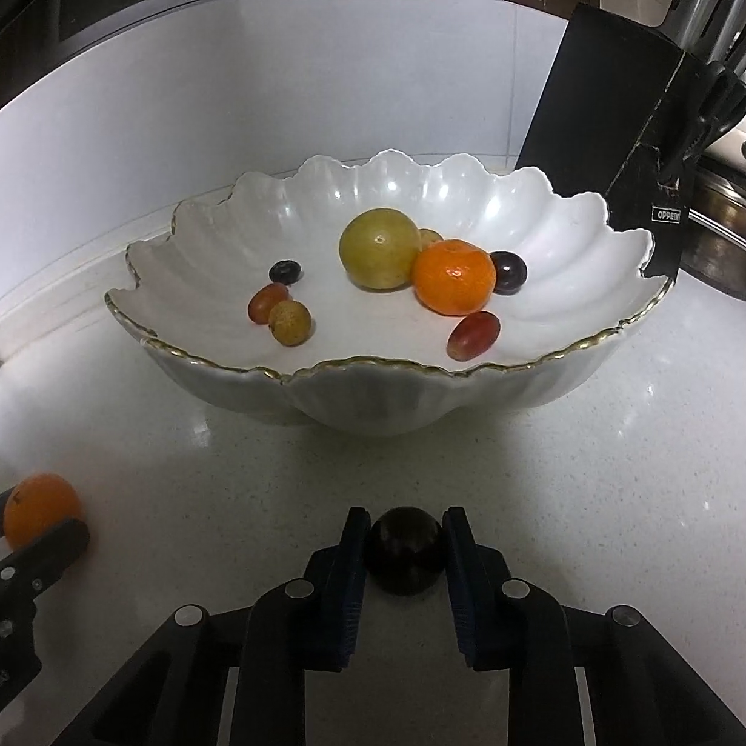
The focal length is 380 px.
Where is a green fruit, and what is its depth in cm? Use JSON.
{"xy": [379, 248], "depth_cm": 18.8}
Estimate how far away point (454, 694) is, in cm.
9.2
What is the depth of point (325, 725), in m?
0.084
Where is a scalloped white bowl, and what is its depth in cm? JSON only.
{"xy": [551, 206], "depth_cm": 21.8}
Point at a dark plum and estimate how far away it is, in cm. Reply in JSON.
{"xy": [406, 551], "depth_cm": 10.3}
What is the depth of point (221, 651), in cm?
6.3
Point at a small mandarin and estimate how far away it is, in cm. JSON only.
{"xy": [454, 277], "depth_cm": 17.9}
